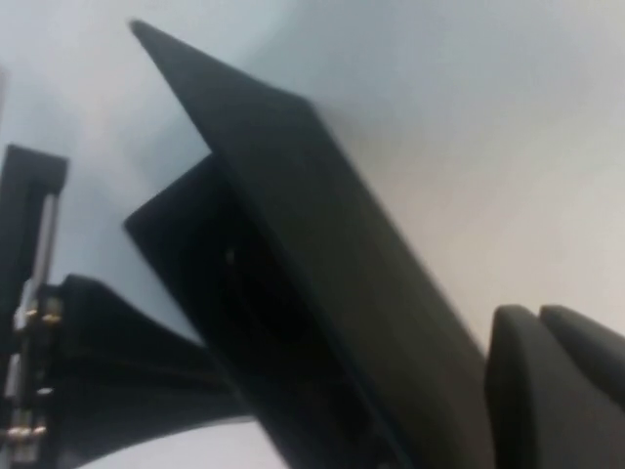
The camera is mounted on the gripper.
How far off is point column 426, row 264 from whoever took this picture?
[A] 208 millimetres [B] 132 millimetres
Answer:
[A]
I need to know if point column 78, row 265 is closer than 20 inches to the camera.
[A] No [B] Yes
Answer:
[B]
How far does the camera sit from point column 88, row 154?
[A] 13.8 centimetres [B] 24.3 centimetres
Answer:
[B]
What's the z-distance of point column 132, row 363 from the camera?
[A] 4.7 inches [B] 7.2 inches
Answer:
[B]
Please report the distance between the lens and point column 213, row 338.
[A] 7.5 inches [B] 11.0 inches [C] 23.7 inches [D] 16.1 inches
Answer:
[A]
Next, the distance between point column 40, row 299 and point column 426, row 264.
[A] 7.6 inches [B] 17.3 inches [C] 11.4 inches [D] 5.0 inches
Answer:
[D]
